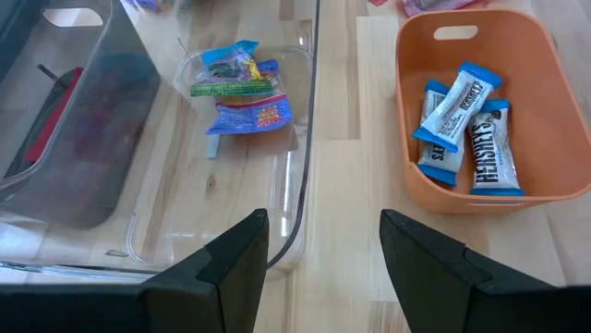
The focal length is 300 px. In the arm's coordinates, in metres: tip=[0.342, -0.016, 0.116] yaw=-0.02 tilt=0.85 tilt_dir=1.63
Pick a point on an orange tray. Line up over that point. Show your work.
Orange tray: at (510, 46)
Going straight down, the gripper lands at: (329, 275)
Error right in the image ≈ 0.154 m
Error up in the image ≈ 0.163 m
Image right, in the arm's axes = (cos(yaw), sin(yaw)) = (cos(-0.02), sin(-0.02)) = (1.000, -0.020)
Image up, in the arm's axes = (-sin(yaw), cos(yaw)) = (0.020, 1.000)
Move = error right * image right + error up * image up = 0.154 * (1.000, -0.020) + 0.163 * (0.020, 1.000) = (0.157, 0.160) m
Target = tip + move = (0.342, -0.016) + (0.157, 0.160) = (0.499, 0.144) m
Length of the move = sqrt(0.157^2 + 0.160^2) = 0.224 m
Lined up already (within 0.02 m)? 0.224 >= 0.02, so no
